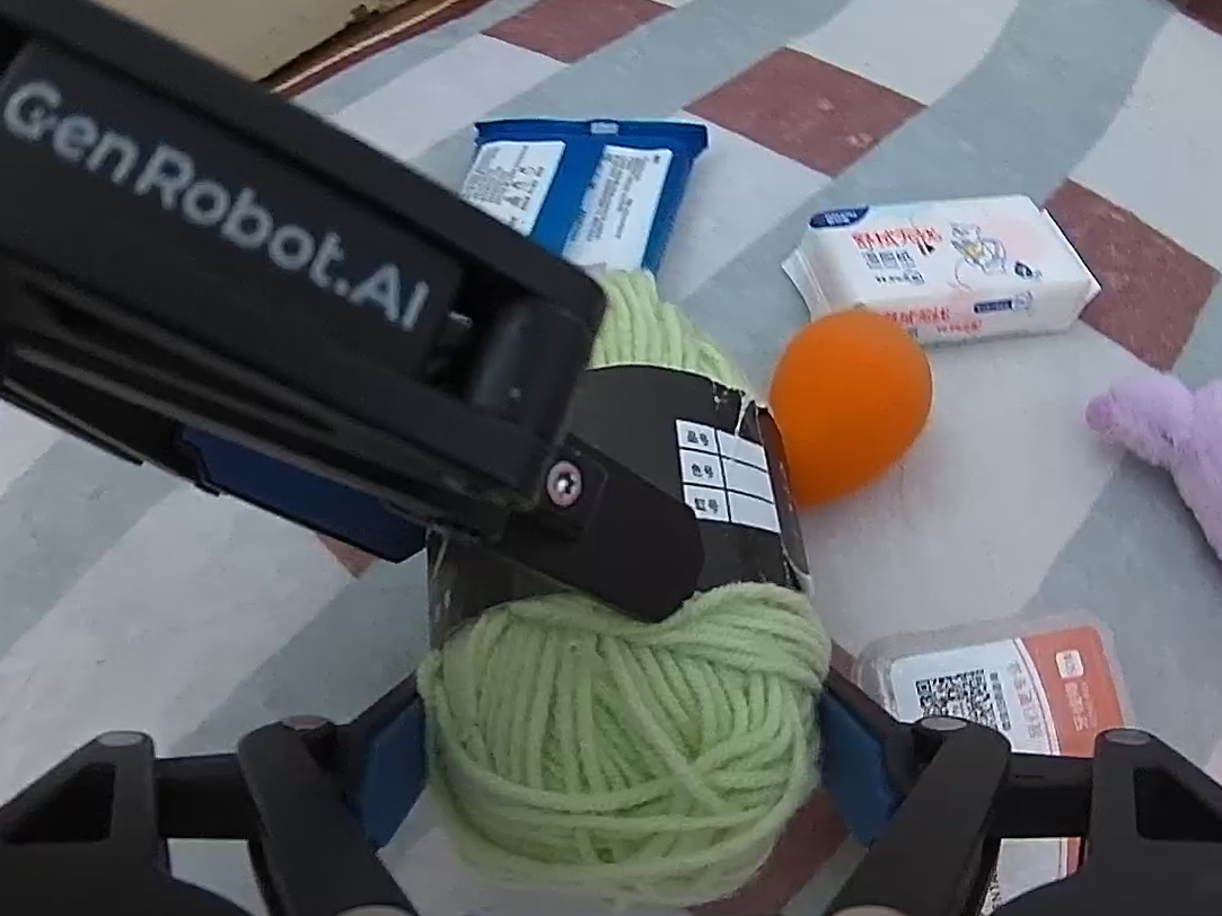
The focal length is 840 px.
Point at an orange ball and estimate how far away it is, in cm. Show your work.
Pixel: (851, 407)
Opposite edges: (830, 312), (874, 482)
Span in the image = sqrt((874 - 830)^2 + (482 - 312)^2) = 176 px
True span ≈ 4.2 cm
Distance from the camera = focal length * true span / span in the image = 840 * 4.2 / 176 = 20.0 cm
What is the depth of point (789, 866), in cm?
16.6
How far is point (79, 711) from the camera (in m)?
0.204
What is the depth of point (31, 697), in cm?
20.7
